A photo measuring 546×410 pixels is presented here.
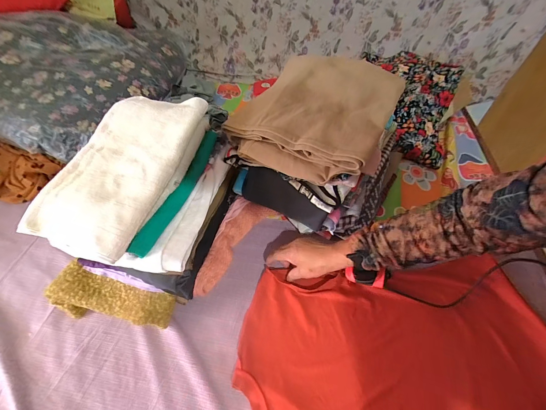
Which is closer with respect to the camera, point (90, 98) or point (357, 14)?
point (90, 98)

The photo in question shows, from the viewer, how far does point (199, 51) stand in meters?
1.182

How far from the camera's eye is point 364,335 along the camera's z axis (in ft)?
1.544

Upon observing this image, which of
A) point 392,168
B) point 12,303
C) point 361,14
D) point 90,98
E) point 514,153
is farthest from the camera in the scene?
point 514,153

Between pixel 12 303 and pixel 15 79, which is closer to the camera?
pixel 12 303

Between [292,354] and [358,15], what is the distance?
3.834 feet

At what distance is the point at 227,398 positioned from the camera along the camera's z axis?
0.417 metres

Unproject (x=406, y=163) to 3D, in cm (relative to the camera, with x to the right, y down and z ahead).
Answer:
(39.4, -12.1, 75.4)

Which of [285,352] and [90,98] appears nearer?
[285,352]

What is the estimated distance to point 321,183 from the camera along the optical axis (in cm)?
43.4

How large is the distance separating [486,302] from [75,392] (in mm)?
759

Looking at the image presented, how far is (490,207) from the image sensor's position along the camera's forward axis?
0.310 metres

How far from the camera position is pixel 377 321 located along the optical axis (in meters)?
0.483

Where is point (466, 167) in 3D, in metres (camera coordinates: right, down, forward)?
(0.569, -0.110, 0.752)

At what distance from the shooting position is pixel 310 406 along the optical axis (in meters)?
0.401

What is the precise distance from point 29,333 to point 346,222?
25.69 inches

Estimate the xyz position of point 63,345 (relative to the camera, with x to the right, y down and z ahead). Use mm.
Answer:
(-391, 262, 479)

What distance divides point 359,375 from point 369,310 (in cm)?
11.1

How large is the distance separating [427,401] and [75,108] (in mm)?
1097

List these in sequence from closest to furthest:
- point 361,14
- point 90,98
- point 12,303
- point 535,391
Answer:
point 535,391 < point 12,303 < point 90,98 < point 361,14

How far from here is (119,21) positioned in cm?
107.1

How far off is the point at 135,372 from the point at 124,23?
51.12 inches

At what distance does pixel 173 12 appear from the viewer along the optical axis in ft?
3.598
